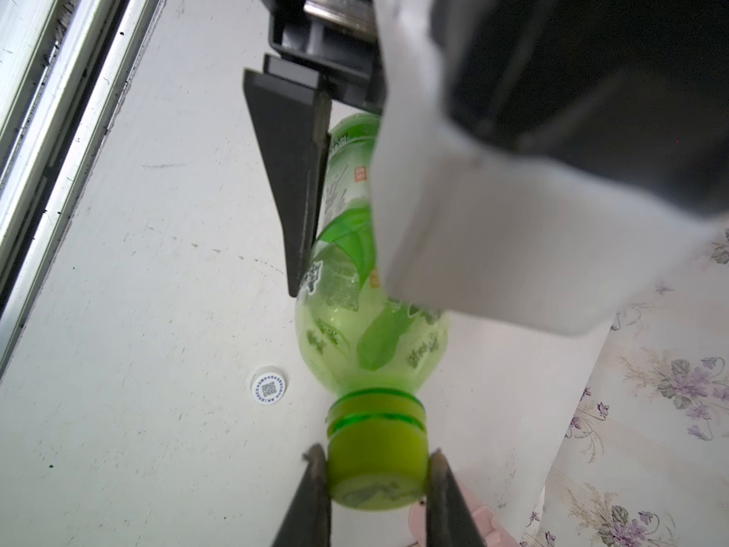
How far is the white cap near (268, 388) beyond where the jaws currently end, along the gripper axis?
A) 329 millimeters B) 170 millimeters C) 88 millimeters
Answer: B)
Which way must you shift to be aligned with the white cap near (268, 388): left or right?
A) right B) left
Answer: B)
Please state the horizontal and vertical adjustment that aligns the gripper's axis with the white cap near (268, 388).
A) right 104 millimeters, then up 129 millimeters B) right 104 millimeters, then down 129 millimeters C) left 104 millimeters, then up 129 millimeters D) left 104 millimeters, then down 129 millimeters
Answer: D)
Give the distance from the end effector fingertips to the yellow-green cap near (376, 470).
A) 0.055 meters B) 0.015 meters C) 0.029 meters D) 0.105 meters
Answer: B)
